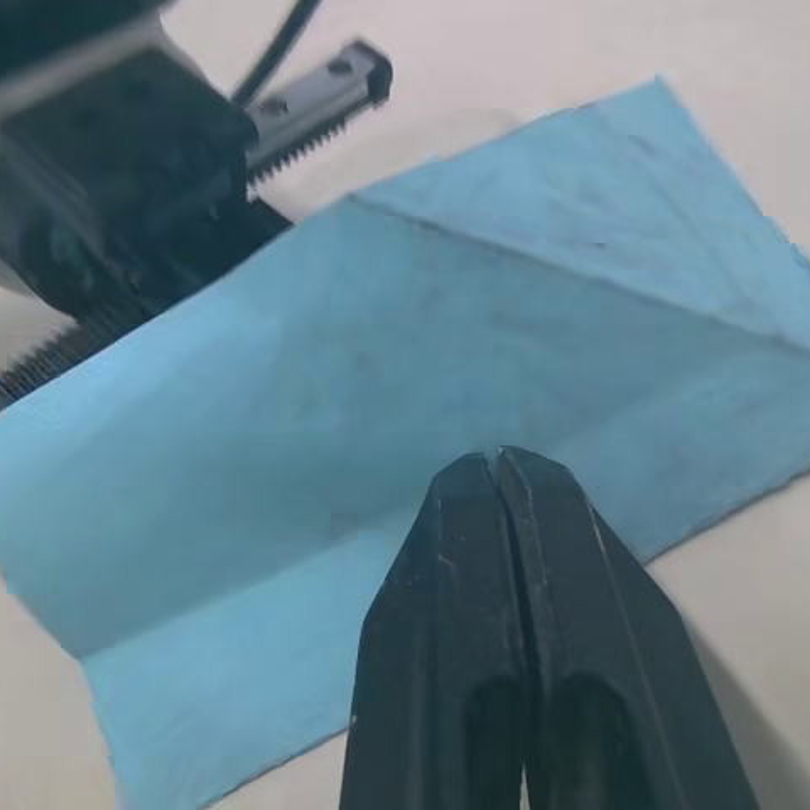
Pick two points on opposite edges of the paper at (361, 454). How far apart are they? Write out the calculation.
True span ≈ 13.6 cm
Endpoints: (47, 628), (775, 226)
Span in the image = sqrt((775 - 47)^2 + (628 - 226)^2) = 832 px
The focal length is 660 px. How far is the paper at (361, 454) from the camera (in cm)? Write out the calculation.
Distance from the camera = focal length * true span / span in the image = 660 * 13.6 / 832 = 10.8 cm
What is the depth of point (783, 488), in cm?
9.4
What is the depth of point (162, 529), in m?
0.100
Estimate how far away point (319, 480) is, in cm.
10.3
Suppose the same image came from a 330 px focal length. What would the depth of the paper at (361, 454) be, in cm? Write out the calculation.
Distance from the camera = focal length * true span / span in the image = 330 * 13.6 / 832 = 5.4 cm
